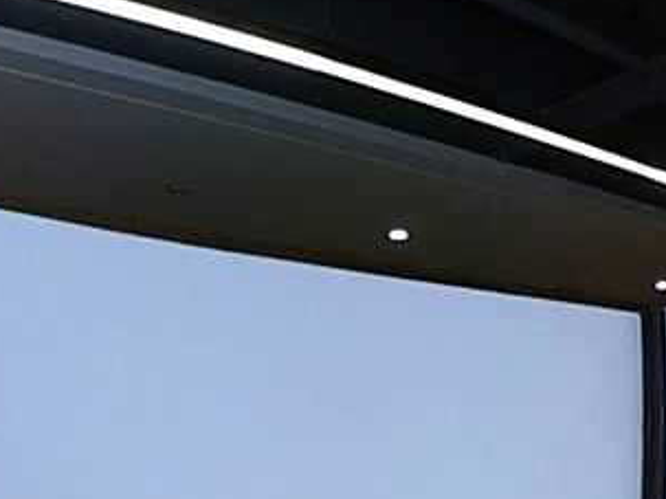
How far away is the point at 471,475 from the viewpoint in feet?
2.83

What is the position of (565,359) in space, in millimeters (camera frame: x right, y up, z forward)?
(312, -150, 975)

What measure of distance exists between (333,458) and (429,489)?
135 mm

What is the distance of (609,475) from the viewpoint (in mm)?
987

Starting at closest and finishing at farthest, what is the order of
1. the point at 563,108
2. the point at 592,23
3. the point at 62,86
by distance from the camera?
the point at 62,86 → the point at 592,23 → the point at 563,108

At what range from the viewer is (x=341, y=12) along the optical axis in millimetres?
2914

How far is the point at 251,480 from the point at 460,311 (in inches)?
12.88

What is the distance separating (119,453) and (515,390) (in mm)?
495

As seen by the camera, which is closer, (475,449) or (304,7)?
(475,449)

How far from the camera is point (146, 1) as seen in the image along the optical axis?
223.4cm

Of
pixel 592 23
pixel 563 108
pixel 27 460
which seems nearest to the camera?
pixel 27 460

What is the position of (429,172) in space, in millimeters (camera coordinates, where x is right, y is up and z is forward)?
(429, 338, 3315)

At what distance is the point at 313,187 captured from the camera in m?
3.46

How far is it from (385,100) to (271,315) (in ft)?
8.15

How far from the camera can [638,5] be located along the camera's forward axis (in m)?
2.98

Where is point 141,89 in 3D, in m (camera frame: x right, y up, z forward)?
(-0.727, 0.605, 2.759)

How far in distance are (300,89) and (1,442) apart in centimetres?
257.7

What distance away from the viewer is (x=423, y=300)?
0.87 m

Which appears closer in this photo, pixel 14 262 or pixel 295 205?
pixel 14 262

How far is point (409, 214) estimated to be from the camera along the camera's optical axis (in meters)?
3.73

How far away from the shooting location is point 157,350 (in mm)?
697

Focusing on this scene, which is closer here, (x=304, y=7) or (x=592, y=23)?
(x=304, y=7)

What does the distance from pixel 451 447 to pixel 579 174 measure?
2948 millimetres
